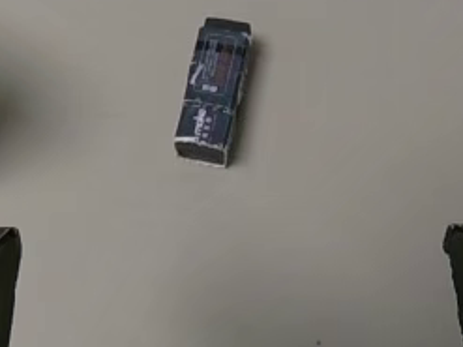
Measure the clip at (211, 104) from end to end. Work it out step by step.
Real size ≈ 4.5 cm
Edge pixels: (200, 160), (228, 20)
Size in pixels = √((228 − 200)² + (160 − 20)²) = 143 px
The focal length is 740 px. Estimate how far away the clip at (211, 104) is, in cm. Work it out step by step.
Distance = focal length × real size / size in pixels = 740 × 4.5 / 143 = 23.3 cm
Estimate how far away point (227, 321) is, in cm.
21.4
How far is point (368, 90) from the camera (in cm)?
22.7
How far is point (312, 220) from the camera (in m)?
0.22
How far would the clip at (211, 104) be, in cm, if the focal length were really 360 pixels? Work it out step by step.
Distance = focal length × real size / size in pixels = 360 × 4.5 / 143 = 11.3 cm
